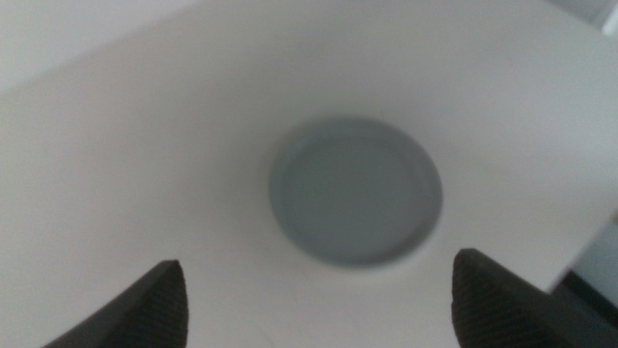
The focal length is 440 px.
### For my lab report, what is the width of the bowl?
Best guess: 18.1 cm.

